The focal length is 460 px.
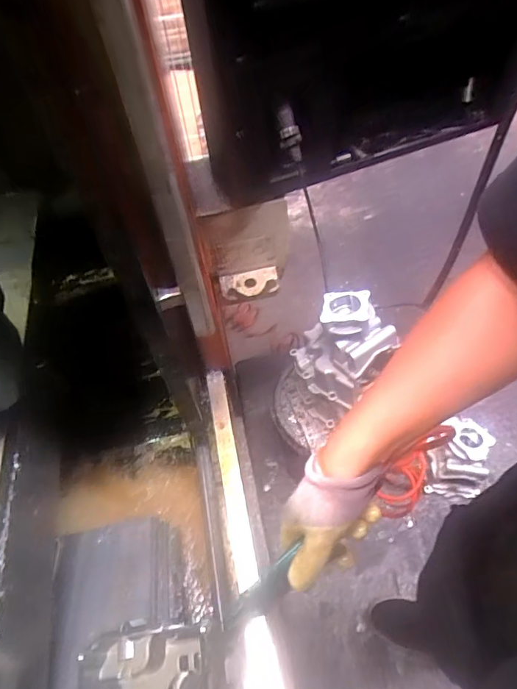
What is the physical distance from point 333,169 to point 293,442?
62.8 centimetres

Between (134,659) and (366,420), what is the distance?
1.790 ft

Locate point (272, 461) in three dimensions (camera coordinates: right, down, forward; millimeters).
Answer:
(45, 366, 1447)

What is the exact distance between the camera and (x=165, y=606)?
86.1cm

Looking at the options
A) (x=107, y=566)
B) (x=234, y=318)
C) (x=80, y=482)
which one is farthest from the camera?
(x=234, y=318)

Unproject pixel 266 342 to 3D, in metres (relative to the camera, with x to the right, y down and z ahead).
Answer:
(0.036, -0.011, 1.963)

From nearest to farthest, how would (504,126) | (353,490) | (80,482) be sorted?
1. (353,490)
2. (504,126)
3. (80,482)

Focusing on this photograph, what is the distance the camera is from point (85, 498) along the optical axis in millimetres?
1060

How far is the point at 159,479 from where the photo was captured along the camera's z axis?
111.8 cm

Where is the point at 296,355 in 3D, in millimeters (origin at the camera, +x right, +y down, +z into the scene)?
(89, 25, 1054)

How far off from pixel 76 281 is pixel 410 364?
1309 millimetres

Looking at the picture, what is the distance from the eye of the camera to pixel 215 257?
828 millimetres

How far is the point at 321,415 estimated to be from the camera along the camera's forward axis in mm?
1086

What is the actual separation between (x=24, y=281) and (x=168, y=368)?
0.46 meters

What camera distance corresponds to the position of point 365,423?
0.44 m

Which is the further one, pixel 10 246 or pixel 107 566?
pixel 10 246

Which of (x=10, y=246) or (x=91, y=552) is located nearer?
(x=91, y=552)

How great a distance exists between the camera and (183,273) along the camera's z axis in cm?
62.1

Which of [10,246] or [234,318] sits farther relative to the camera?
[234,318]

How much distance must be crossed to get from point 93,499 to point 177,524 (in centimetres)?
20.1

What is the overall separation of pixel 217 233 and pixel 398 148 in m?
0.35

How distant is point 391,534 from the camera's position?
127.2cm

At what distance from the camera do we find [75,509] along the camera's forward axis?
1035 millimetres
